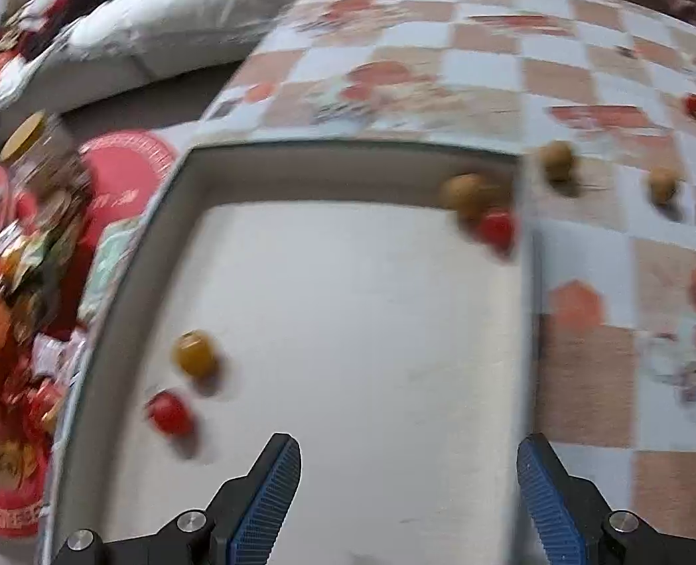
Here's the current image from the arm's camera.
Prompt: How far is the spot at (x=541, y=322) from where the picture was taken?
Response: About 19.0 cm from the camera.

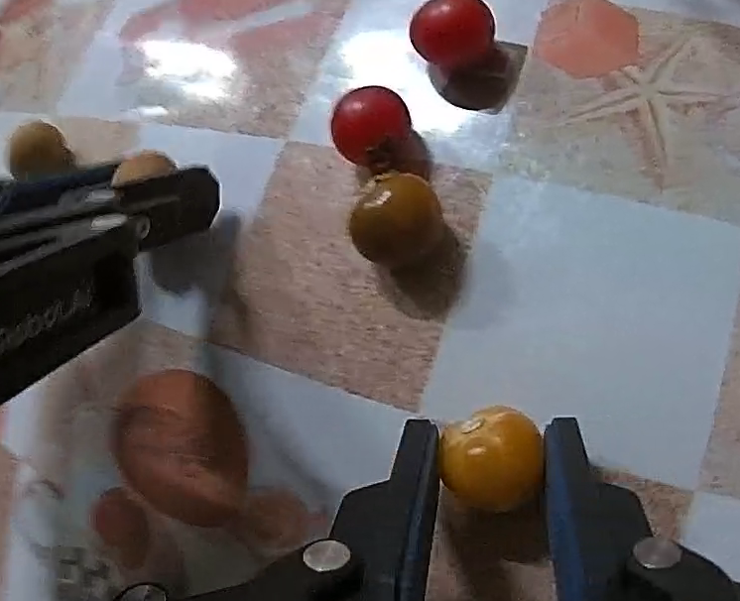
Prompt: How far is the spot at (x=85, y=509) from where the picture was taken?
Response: About 17.3 cm from the camera.

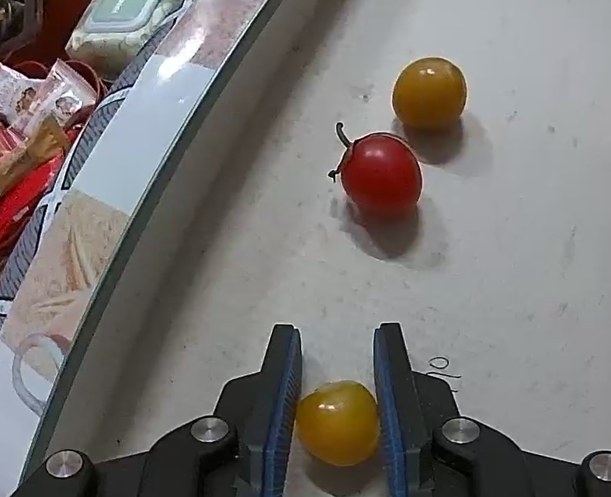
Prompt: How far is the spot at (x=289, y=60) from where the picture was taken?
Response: About 16.1 cm from the camera.

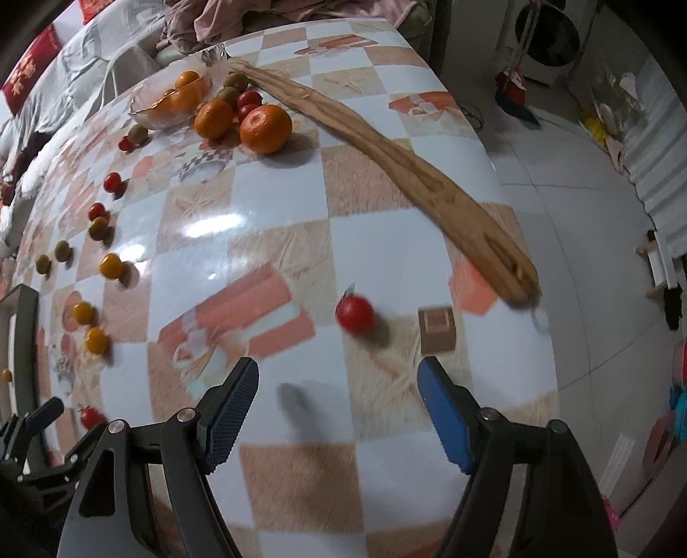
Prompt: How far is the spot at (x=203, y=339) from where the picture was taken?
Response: About 14.4 cm from the camera.

